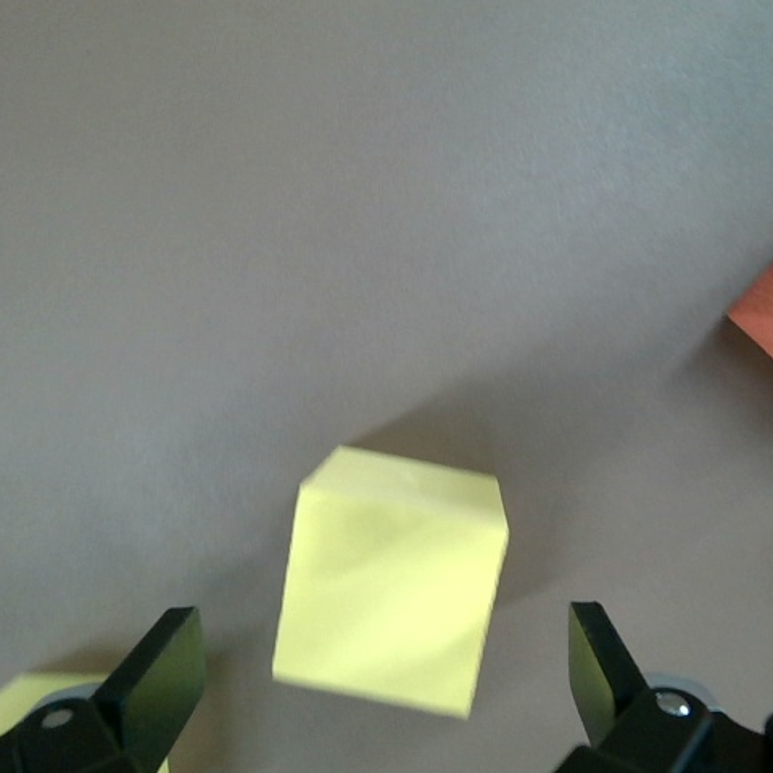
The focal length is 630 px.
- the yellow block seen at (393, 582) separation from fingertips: 1.8 centimeters
